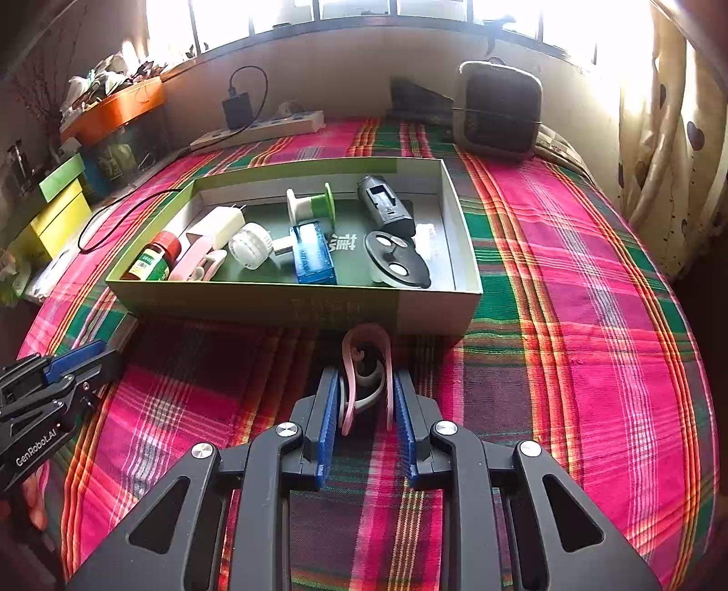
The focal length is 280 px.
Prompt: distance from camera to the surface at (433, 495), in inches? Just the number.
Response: 3.7

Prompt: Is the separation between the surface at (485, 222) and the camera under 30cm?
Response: Yes.

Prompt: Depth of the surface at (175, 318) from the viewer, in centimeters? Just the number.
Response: 15.8

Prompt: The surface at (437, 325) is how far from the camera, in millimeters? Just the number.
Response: 134

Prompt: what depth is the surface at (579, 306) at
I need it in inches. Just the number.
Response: 5.8

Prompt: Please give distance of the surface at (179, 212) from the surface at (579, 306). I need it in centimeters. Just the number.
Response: 33.9

